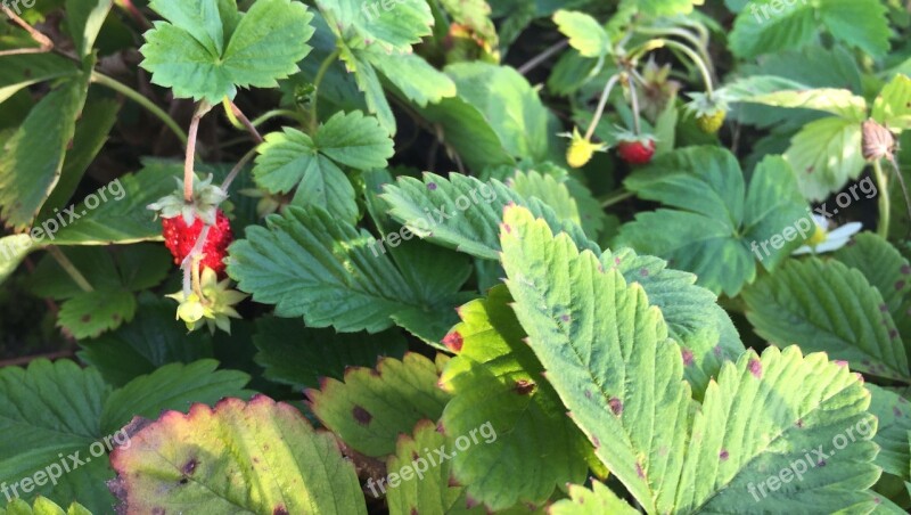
Measured in 3D, the distance from point column 740, row 408 to the leaf with red spots seen at column 508, row 410 is 4 cm.
The diseased leaf seen at column 379, row 402 and the trifoliate leaf seen at column 716, row 215 are 11 cm apart.
The scene depth at point column 765, row 442 is 22 cm.
